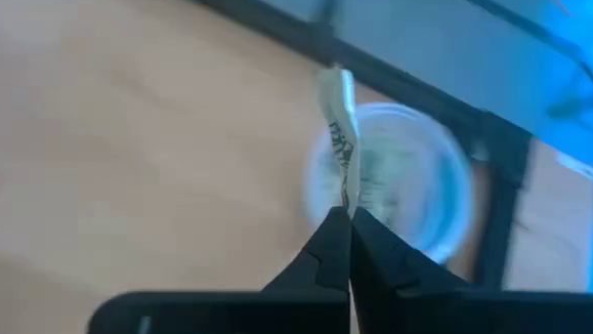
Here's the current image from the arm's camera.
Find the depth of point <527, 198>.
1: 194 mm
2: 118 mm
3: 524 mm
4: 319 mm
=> 4
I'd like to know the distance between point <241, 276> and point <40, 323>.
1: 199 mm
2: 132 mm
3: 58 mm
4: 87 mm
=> 2
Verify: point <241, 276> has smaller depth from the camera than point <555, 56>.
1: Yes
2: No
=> 1
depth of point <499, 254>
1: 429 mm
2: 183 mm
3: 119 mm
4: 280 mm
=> 4
